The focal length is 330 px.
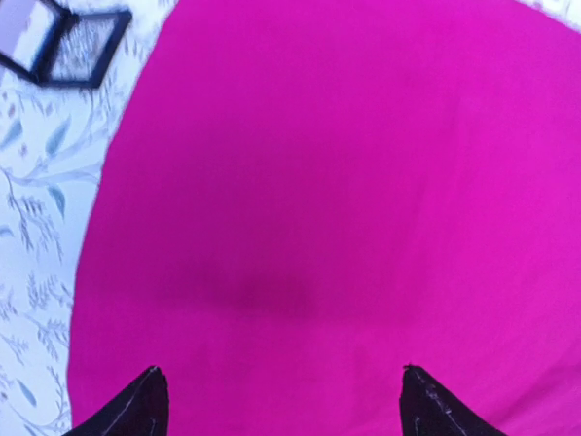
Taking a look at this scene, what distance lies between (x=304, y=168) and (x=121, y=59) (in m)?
0.15

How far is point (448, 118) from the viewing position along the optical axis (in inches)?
6.88

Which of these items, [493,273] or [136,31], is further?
[136,31]

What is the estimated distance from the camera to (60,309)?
0.18 m

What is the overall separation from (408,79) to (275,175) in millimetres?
99

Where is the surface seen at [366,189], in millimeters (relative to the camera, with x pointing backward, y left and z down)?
(-173, -40, -15)

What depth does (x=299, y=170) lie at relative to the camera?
0.18 metres

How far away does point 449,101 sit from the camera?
0.577 feet

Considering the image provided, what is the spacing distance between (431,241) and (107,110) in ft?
0.71

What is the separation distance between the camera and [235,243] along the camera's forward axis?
0.17 m

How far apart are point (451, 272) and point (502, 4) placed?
0.685 ft

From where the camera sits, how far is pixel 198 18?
19.4 centimetres

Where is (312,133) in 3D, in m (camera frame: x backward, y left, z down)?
(-0.179, -0.012, -0.046)

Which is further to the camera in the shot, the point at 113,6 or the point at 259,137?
the point at 113,6

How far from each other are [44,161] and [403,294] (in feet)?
0.82

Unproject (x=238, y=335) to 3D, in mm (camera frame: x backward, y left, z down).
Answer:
(-168, 27, 62)

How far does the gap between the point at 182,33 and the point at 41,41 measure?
0.497ft

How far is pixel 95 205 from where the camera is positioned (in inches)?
7.21

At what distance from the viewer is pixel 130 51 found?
0.20 metres

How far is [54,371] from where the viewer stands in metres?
0.17

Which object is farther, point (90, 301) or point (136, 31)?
point (136, 31)
